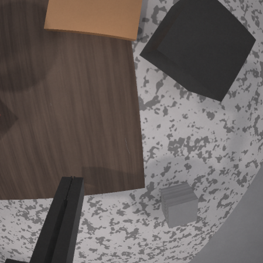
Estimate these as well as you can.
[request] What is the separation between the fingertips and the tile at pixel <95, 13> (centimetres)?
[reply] 12.9
